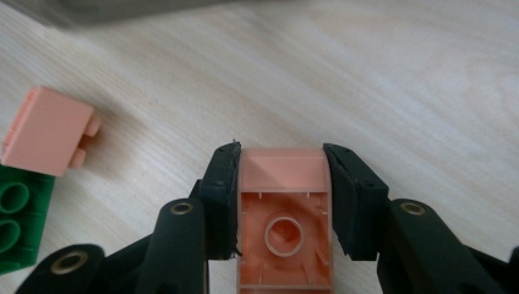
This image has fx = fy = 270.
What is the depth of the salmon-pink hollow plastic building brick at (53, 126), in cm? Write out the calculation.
Real span ~ 3.1 cm
Endpoints: (34, 170), (67, 96)
Span in pixels = sqrt((67 - 34)**2 + (170 - 96)**2) = 81 px
Distance = focal length * real span / span in pixels = 270 * 3.1 / 81 = 10.3 cm
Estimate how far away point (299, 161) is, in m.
0.088
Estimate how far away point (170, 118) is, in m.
0.131
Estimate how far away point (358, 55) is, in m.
0.126
